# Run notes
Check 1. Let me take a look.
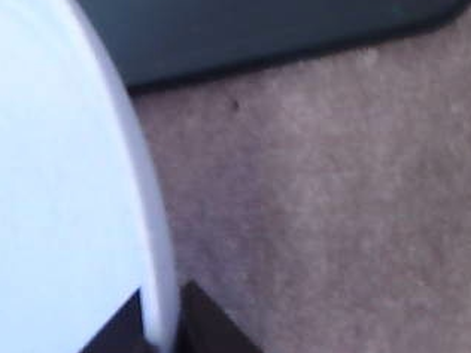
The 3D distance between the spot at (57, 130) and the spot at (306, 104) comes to 6 inches.
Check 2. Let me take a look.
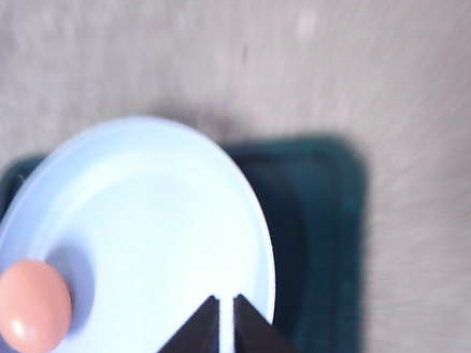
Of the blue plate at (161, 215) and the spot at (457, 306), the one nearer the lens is the spot at (457, 306).
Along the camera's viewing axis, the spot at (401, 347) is 9 inches out.
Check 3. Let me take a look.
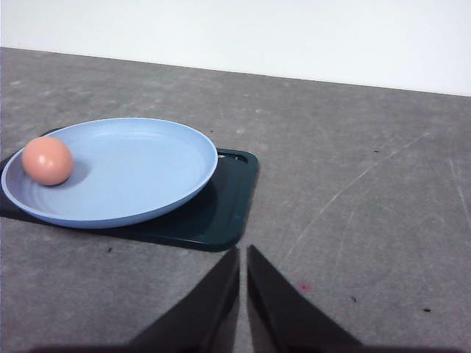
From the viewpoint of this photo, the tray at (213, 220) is 12 inches away.
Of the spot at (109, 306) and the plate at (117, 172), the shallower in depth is the spot at (109, 306).
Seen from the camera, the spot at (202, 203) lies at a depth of 13 inches.
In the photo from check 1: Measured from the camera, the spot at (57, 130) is 5 inches away.
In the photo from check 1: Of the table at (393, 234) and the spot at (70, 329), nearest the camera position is the spot at (70, 329).
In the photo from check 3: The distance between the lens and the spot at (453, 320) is 9 inches.
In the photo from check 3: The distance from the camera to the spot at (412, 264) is 11 inches.
